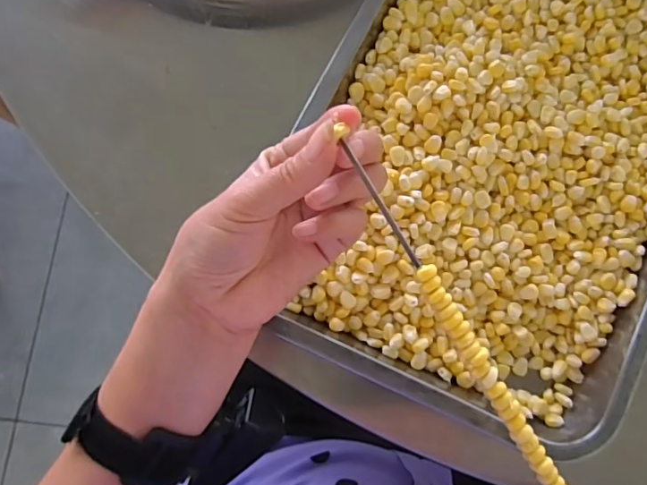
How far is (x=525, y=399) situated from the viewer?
1.050 feet

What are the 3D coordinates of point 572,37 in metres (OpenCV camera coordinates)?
(0.175, -0.145, 0.336)

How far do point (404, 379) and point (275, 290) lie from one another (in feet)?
0.329

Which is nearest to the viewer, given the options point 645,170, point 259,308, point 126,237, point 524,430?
point 524,430

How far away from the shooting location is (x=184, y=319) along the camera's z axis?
0.263 m

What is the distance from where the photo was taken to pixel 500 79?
12.83 inches

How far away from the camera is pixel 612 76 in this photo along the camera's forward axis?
338 mm

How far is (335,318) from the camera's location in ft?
1.082

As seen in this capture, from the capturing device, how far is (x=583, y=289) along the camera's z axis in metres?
0.316

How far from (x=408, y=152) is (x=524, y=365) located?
6.48 inches

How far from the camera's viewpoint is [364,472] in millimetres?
388

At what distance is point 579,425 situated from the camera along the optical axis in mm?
298

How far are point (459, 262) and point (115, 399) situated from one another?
0.212m

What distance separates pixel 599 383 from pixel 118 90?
39.7 centimetres

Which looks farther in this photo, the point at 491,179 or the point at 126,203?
the point at 126,203

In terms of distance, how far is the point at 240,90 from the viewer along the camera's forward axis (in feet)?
1.291

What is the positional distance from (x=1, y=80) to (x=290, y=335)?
0.288 meters

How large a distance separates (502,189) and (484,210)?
0.76 inches

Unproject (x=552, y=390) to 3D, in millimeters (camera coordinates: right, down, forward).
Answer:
(156, 101, 322)

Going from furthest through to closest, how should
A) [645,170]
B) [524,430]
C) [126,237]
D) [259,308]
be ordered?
[126,237]
[645,170]
[259,308]
[524,430]

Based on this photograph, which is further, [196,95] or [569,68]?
[196,95]

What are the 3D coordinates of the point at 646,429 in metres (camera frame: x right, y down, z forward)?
(0.226, 0.131, 0.320)

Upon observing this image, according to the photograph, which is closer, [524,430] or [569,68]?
[524,430]
